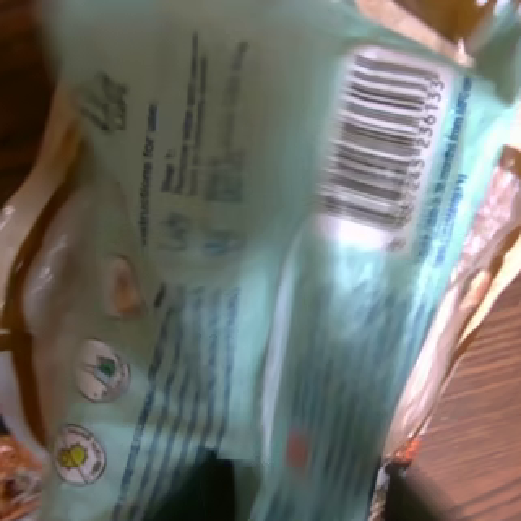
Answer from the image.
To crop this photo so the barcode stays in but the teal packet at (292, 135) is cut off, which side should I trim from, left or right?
Left.
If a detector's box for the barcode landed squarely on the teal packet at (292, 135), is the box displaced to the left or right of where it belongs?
Left.
